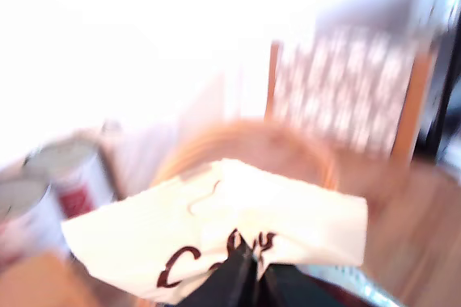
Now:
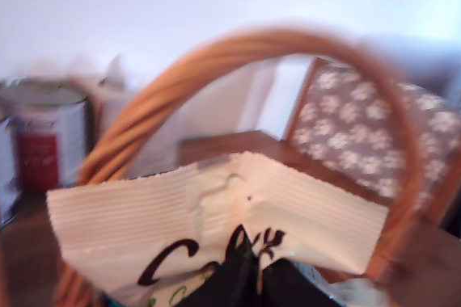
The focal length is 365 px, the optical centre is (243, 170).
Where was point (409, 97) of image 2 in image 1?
[360, 56]
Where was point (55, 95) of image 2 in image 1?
[72, 153]
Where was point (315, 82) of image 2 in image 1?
[280, 61]
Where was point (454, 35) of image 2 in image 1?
out of view
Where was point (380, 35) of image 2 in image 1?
out of view
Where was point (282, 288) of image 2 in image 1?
on the gripper
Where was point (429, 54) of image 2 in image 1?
out of view
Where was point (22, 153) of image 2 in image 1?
[65, 206]
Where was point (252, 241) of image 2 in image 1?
moved
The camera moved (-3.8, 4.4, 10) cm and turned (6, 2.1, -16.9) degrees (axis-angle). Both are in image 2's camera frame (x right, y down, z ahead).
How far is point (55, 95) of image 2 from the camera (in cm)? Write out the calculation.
In image 1: (72, 153)
Lens distortion: small
Corrected for the turn = (72, 153) rotated by (-6, -2.1, 16.9) degrees = (64, 139)
Disparity in y = 139 - 95 = 44 px
Pixels from centre = 139 - 170 = -31 px
Depth = (focal length * move down - pixels from centre * move ahead) / disparity = (365 * 4.4 - (-31) * 10) / 44 = (1606 - (-310)) / 44 = 1916 / 44 = 43.5 cm
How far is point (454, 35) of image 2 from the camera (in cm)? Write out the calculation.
In image 1: out of view, so can't triangulate
Depth: about 122.5 cm
